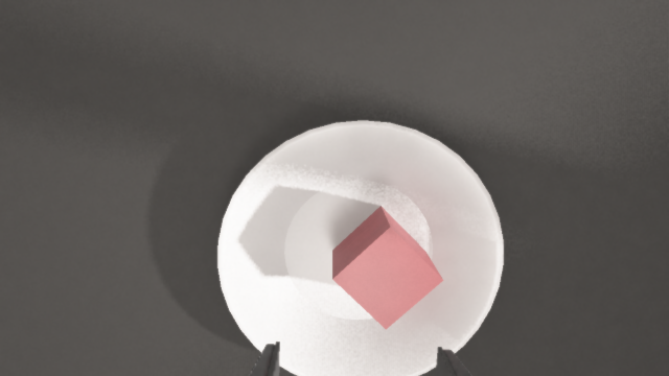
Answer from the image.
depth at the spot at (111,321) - 240mm.
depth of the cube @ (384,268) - 189mm.
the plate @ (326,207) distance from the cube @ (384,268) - 50mm.
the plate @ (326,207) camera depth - 221mm.
